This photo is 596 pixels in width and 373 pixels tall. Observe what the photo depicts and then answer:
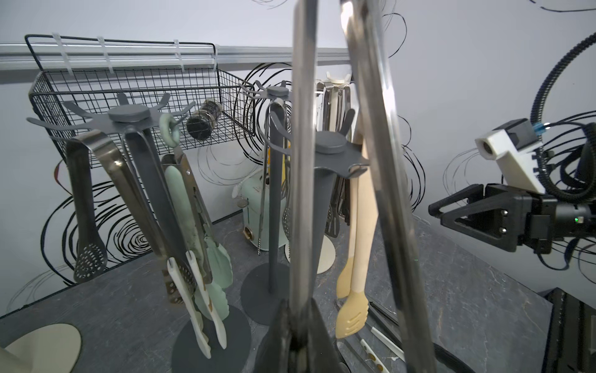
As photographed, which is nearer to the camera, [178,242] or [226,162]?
[178,242]

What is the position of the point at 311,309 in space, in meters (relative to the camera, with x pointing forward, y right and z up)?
(0.083, 0.006, -0.045)

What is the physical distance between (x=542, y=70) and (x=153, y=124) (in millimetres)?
721

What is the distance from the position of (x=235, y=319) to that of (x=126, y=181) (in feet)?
1.264

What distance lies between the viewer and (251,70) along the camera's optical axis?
21.12 inches

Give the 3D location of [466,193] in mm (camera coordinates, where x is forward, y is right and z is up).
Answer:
(311, 255, -7)

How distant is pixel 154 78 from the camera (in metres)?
0.393

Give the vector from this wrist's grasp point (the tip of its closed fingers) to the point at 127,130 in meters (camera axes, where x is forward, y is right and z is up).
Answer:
(0.047, -0.115, 0.088)

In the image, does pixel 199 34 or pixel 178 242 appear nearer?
pixel 178 242

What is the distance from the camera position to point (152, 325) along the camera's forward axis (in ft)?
1.353

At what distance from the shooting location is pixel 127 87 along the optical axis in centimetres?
37.4

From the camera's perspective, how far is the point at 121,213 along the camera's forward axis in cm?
49.4

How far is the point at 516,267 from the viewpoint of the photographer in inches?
22.87

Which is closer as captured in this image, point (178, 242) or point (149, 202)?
point (149, 202)

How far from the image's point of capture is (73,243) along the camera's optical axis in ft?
1.497

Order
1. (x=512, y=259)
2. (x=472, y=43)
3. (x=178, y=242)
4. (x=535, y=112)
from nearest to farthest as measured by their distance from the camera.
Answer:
(x=178, y=242)
(x=535, y=112)
(x=472, y=43)
(x=512, y=259)

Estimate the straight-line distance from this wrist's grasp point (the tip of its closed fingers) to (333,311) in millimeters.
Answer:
422

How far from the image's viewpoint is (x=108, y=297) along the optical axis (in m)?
0.447

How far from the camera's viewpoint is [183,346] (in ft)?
1.271

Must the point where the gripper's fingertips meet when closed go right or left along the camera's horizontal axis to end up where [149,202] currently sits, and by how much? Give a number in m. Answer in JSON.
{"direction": "left", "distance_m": 0.115}

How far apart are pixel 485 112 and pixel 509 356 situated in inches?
20.16

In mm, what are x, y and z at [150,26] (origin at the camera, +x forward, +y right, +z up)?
(370, -260, 271)

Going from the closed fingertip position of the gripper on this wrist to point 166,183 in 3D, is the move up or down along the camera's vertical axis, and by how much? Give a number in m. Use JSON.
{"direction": "up", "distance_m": 0.054}

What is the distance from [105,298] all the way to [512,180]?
753 millimetres

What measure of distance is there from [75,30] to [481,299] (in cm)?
93.4

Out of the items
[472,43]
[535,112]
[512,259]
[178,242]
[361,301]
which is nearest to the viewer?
[178,242]

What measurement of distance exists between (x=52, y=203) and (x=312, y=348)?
1.948ft
